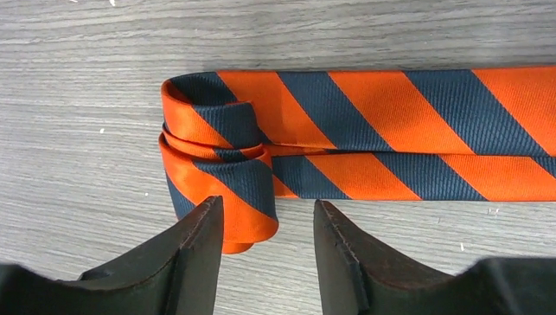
Operator: How far from the camera would you say pixel 338,292 is? Measure in inches.
Robot: Approximately 3.6 in
Operator: Could you estimate how far pixel 225,212 is from the camera? Measure in inches.
Robot: Approximately 6.5 in
Operator: Which is closer: pixel 60,132, pixel 329,162?
Robot: Pixel 329,162
